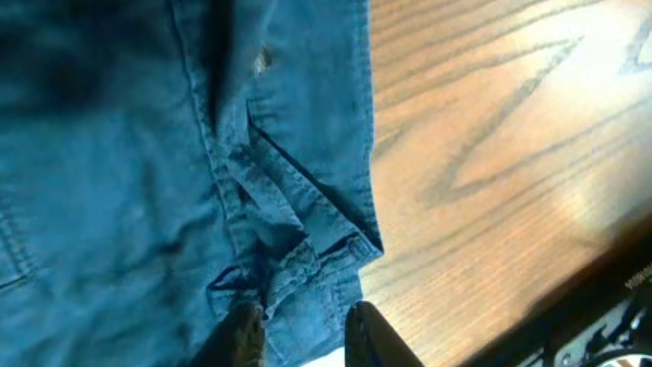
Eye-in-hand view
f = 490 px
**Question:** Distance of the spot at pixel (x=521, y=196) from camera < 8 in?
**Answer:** No

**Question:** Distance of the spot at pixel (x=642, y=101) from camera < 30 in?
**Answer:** Yes

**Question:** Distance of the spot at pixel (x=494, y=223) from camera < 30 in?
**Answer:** Yes

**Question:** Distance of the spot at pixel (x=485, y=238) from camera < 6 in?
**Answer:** No

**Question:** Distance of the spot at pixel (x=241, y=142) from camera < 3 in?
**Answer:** No

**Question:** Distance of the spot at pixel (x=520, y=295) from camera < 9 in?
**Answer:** No

